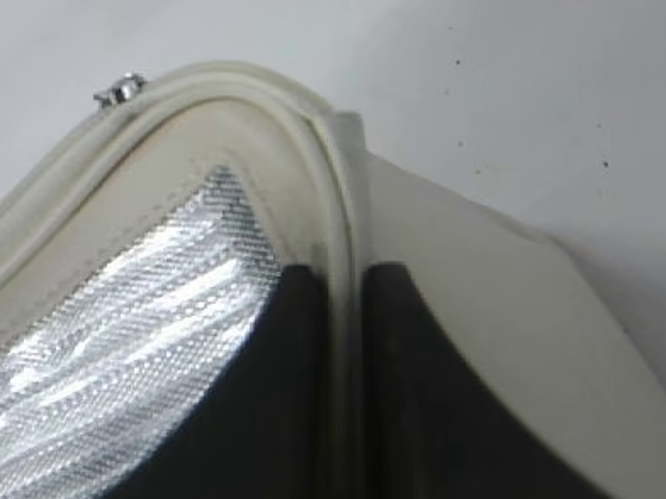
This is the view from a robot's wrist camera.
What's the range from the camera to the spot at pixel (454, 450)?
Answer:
About 7.6 centimetres.
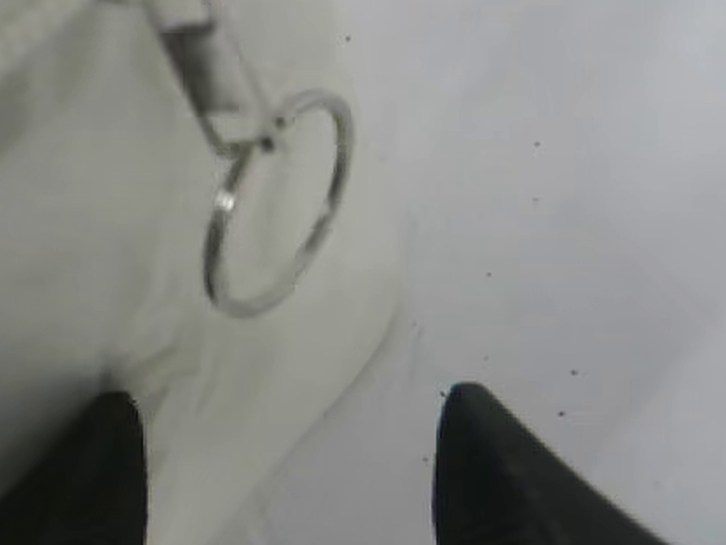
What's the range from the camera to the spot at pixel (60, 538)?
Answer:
About 8.2 centimetres.
